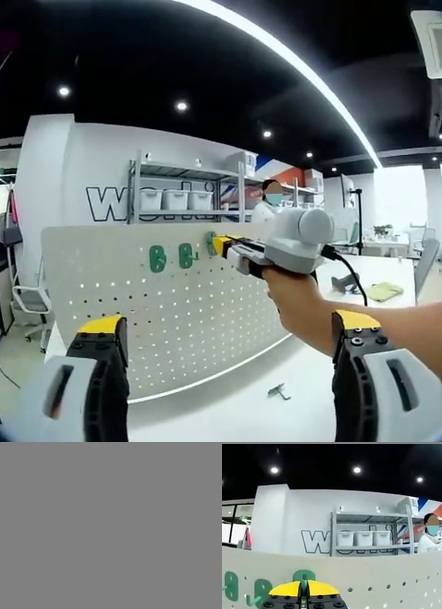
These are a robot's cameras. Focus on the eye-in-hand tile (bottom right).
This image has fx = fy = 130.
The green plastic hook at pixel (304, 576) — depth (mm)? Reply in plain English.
Relative to the camera, the green plastic hook at pixel (304, 576) sits at a depth of 132mm.
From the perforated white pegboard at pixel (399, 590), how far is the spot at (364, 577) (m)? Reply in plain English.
As the crow flies, the perforated white pegboard at pixel (399, 590) to the spot at (364, 577) is 0.059m.
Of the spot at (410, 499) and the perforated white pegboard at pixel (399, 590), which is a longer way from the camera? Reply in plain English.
Between the spot at (410, 499) and the perforated white pegboard at pixel (399, 590), the greater distance from the camera belongs to the spot at (410, 499).
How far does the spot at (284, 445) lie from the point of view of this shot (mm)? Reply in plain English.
From where the picture was taken, the spot at (284, 445) is about 1967mm away.
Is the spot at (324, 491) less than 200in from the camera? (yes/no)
yes
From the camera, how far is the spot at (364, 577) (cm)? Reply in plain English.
In this image, the depth of the spot at (364, 577) is roughly 13.9cm.
